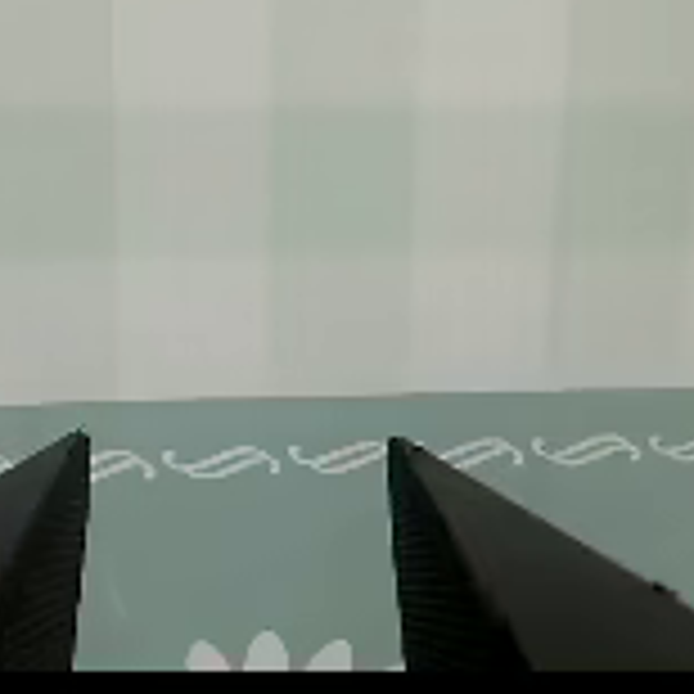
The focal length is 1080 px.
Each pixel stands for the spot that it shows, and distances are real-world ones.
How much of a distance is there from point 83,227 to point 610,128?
14.2cm

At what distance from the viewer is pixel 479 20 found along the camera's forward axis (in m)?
0.279

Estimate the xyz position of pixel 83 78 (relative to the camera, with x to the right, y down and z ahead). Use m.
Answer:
(-0.066, -0.067, 0.264)

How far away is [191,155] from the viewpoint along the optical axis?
27.4cm

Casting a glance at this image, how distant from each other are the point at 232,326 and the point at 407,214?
0.055 m

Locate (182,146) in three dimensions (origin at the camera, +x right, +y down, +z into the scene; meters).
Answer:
(-0.042, -0.051, 0.273)

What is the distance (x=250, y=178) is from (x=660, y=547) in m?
0.162

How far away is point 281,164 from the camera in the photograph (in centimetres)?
27.9

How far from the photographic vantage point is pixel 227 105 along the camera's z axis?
0.272 metres

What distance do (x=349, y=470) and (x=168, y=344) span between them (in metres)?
0.062

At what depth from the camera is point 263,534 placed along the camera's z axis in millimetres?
303

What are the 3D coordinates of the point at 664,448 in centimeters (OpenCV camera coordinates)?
(9.1, 2.9, 31.9)

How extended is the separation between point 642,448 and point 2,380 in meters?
0.180

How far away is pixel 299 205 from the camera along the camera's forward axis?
0.282 m

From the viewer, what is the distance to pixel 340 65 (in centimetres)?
27.5

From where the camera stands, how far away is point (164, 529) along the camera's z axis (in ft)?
0.976

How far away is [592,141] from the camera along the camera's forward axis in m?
0.293

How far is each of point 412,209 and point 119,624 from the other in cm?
14.1
